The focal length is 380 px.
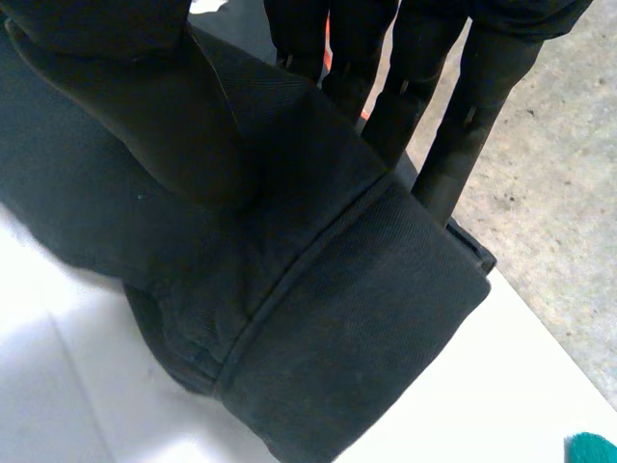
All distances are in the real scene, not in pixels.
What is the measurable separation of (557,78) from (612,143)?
0.104m

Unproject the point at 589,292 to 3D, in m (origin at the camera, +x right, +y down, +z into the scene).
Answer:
(0.367, 0.083, 0.486)

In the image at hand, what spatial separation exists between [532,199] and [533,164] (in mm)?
46

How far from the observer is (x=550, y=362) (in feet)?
1.403

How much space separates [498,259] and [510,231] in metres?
0.043

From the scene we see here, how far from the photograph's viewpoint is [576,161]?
0.476 metres

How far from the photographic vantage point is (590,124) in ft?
1.518

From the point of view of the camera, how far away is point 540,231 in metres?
0.508

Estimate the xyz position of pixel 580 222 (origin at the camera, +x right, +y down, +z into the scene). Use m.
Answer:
(0.353, -0.008, 0.481)

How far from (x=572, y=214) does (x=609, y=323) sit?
145mm

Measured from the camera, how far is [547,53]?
1.582 feet

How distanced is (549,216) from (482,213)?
0.083 metres

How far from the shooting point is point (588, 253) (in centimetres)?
48.1

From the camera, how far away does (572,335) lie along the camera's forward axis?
19.76 inches

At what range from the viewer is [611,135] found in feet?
1.483

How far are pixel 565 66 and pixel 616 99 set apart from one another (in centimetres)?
7.1

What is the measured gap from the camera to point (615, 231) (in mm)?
462

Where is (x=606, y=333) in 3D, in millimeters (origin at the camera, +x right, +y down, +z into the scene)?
(386, 134, 481)
